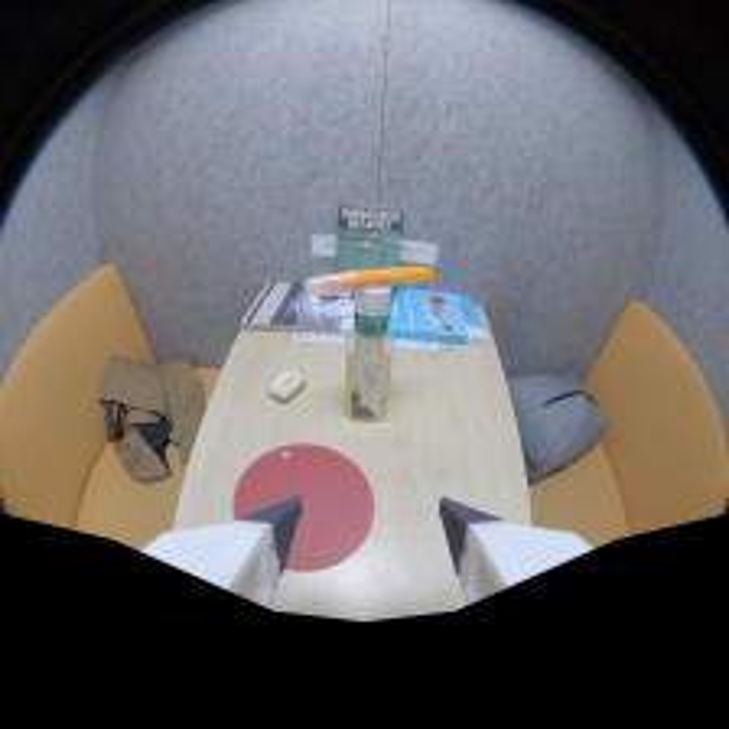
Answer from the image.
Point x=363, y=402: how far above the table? Its height is 1.8in.
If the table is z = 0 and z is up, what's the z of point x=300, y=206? It's 9.0in up.
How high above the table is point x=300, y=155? It's 14.0in up.
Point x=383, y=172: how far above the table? Its height is 12.3in.
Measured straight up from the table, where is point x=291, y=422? Its height is 0.0in.
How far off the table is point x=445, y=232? Its height is 7.3in.
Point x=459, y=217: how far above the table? Its height is 8.9in.
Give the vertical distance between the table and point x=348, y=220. Its height is 7.8in.
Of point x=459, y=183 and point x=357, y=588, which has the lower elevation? It's point x=357, y=588.
